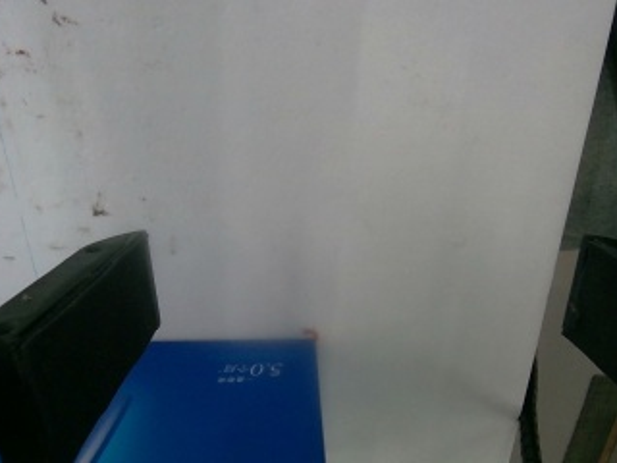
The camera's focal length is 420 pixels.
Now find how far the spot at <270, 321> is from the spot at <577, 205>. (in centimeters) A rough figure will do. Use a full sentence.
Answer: The segment joining the spot at <577, 205> and the spot at <270, 321> has a length of 29 cm.
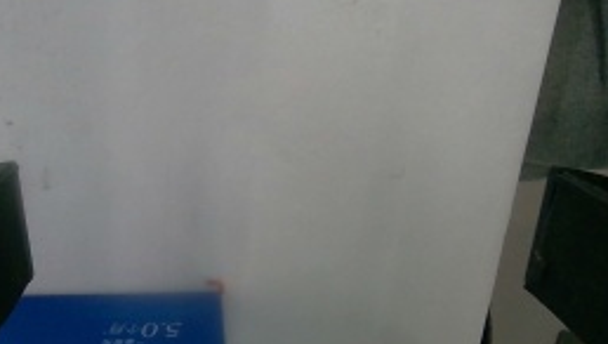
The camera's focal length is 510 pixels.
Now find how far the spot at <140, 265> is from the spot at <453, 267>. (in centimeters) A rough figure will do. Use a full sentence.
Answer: The segment joining the spot at <453, 267> and the spot at <140, 265> has a length of 16 cm.
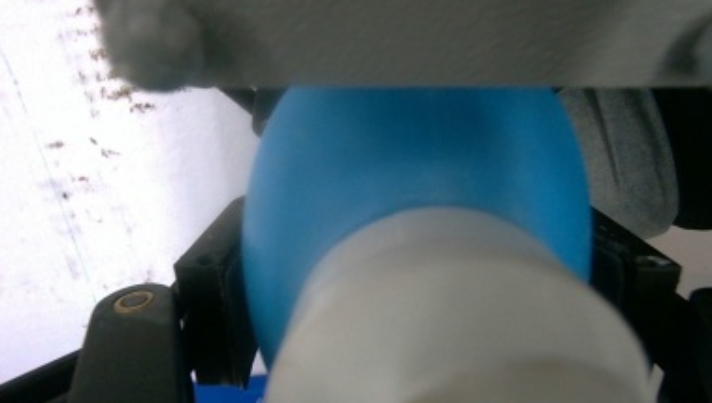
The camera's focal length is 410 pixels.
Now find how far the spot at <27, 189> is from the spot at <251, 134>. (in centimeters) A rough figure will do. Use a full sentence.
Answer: The segment joining the spot at <251, 134> and the spot at <27, 189> has a length of 14 cm.
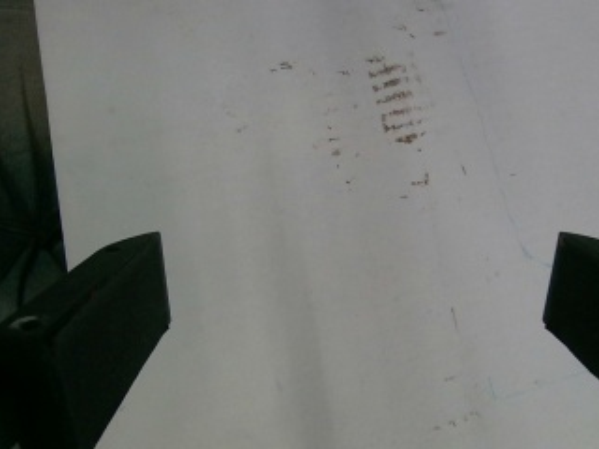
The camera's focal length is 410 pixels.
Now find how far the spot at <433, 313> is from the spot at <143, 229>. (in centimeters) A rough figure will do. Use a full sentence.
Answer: The segment joining the spot at <143, 229> and the spot at <433, 313> has a length of 20 cm.
